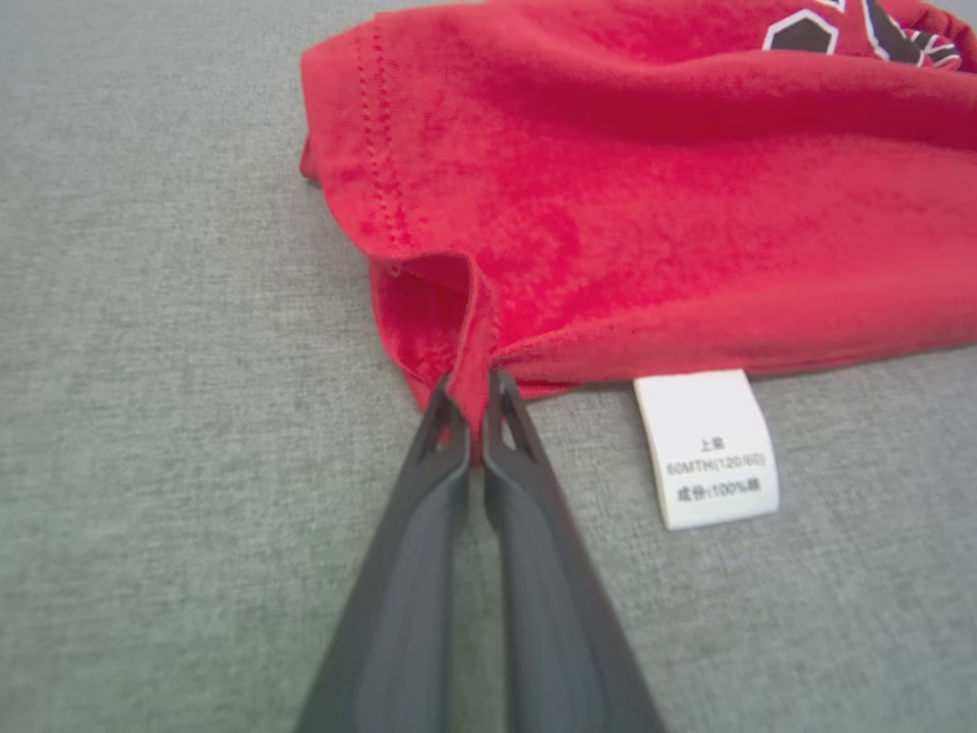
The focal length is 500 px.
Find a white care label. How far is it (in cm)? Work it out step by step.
Position in the image: (707, 449)
Endpoints: (693, 373), (725, 521)
Size in the image = √((725 - 693)² + (521 - 373)²) = 151 px
Actual size ≈ 3.2 cm
Depth = focal length · actual size / size in the image = 500 · 3.2 / 151 = 10.6 cm
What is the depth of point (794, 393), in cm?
12.2
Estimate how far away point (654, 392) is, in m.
0.110
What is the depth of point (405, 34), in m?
0.112
